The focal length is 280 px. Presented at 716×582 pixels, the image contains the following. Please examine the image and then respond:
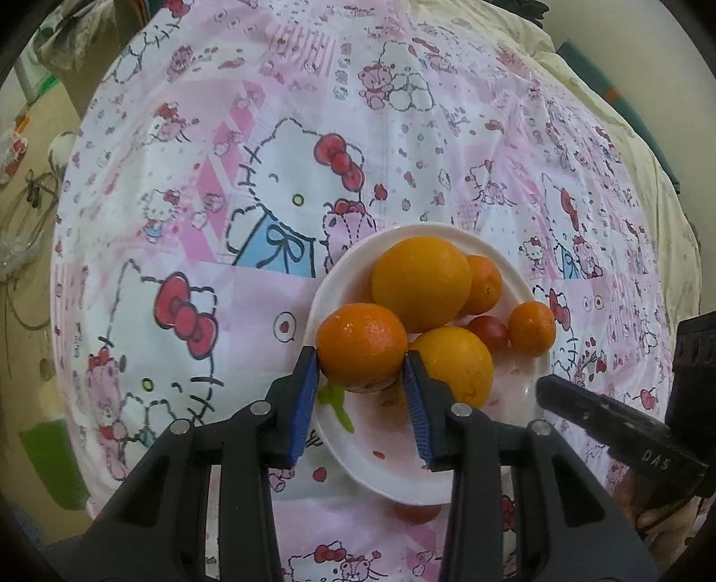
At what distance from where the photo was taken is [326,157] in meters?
0.198

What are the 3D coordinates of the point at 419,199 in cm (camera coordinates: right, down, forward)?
(5.0, -7.2, 21.7)

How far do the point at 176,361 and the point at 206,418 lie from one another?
35 millimetres

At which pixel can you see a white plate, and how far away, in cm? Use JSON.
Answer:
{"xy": [354, 457], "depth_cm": 13.4}

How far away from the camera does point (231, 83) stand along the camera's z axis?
0.174 metres

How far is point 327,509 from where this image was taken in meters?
0.134

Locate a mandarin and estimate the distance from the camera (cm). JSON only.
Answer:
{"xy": [361, 345], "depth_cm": 10.8}

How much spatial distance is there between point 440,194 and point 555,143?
0.281 metres

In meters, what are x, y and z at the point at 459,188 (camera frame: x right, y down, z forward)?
(0.092, -0.091, 0.230)

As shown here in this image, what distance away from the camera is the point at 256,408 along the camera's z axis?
0.075m

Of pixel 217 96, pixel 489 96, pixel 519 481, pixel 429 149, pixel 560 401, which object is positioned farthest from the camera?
pixel 489 96

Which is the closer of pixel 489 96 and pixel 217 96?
pixel 217 96

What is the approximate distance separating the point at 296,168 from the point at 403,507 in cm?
25.9

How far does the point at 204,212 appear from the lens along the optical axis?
14.8 centimetres

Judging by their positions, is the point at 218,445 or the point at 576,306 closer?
the point at 218,445

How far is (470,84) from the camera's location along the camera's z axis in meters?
0.296

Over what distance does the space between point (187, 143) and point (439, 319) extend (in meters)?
0.209

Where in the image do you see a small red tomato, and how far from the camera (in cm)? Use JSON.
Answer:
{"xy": [490, 332], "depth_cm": 17.9}

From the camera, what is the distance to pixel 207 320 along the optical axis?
0.444 feet

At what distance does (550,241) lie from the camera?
249 mm
